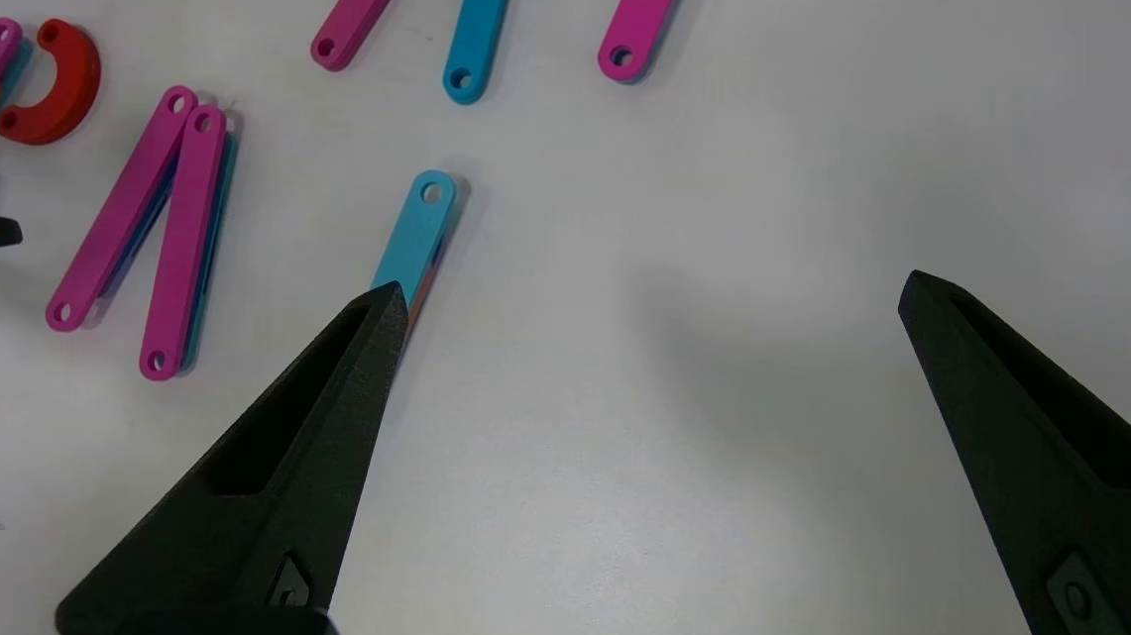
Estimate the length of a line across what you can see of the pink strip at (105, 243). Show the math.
Actual span ≈ 12.9 cm
Endpoints: (58, 330), (190, 89)
Span in pixels = sqrt((190 - 58)^2 + (330 - 89)^2) = 275 px
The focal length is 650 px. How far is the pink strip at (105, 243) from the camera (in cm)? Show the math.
Distance = focal length * actual span / span in pixels = 650 * 12.9 / 275 = 30.5 cm
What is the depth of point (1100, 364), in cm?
21.9
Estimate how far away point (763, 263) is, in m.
0.247
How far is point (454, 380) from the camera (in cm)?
26.7
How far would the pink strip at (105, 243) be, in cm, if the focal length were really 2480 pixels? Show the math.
Distance = focal length * actual span / span in pixels = 2480 * 12.9 / 275 = 116.3 cm
